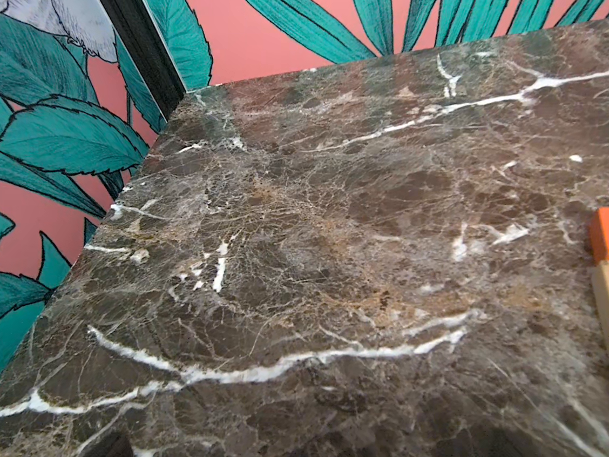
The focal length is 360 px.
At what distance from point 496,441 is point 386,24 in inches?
15.23

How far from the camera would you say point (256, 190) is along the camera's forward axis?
0.936 feet

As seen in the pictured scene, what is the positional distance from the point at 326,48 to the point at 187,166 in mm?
203

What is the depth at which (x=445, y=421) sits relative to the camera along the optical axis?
15.0 centimetres

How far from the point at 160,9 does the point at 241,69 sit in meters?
0.102

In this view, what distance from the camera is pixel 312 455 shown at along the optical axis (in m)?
0.154

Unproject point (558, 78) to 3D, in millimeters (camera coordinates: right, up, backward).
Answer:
(194, 107, -281)

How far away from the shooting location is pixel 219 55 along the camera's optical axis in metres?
0.436

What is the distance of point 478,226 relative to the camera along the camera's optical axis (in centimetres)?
21.1

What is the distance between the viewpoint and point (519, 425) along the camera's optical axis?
0.143 metres

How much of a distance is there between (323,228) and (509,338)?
0.121 metres

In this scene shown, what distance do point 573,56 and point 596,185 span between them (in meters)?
0.144

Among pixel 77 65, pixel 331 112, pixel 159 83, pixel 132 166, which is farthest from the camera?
pixel 159 83

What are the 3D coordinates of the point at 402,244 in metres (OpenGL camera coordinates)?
(0.058, -0.009, -0.216)

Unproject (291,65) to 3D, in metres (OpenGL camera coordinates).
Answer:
(-0.015, 0.176, -0.429)

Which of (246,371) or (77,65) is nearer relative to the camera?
(246,371)

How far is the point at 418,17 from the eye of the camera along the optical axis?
0.375 meters

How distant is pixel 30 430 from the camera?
19.6 centimetres

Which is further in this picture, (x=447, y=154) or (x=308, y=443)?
(x=447, y=154)

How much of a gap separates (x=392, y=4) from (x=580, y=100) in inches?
7.87

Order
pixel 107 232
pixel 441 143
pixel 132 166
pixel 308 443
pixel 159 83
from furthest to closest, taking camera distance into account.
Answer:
1. pixel 159 83
2. pixel 132 166
3. pixel 107 232
4. pixel 441 143
5. pixel 308 443

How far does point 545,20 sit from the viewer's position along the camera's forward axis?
14.14 inches
